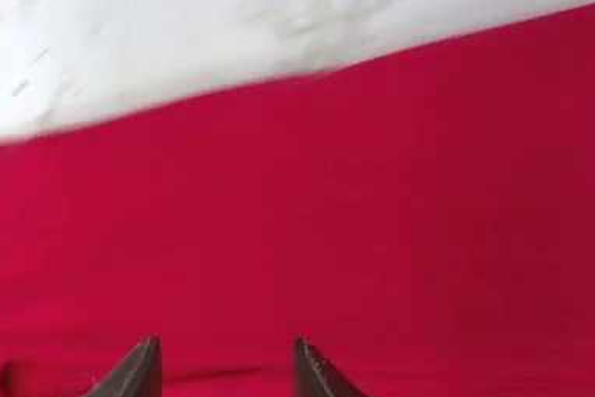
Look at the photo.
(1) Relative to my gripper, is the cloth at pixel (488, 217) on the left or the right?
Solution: Right.
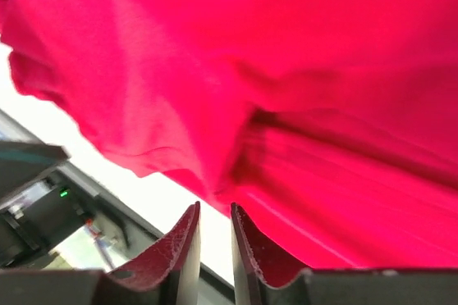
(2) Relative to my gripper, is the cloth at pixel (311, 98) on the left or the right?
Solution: Right.
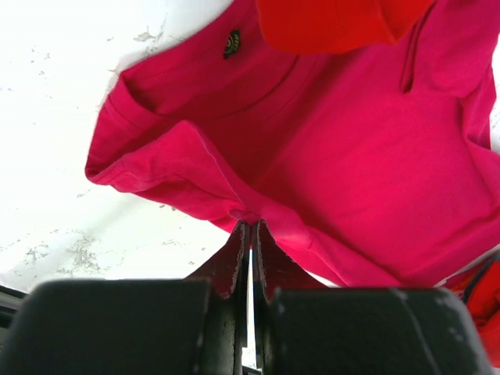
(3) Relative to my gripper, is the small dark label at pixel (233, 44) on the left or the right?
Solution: Left.
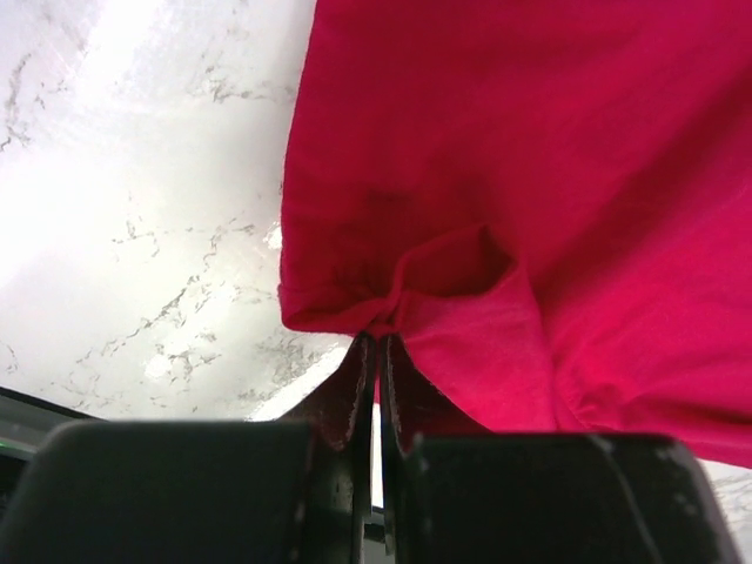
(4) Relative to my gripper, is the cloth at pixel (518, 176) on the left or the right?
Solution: Right.
